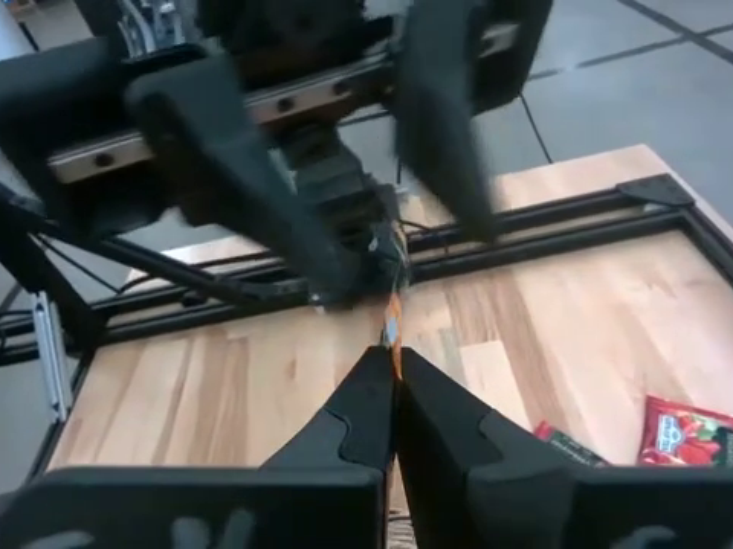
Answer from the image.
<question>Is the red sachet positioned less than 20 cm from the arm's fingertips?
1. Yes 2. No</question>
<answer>2. No</answer>
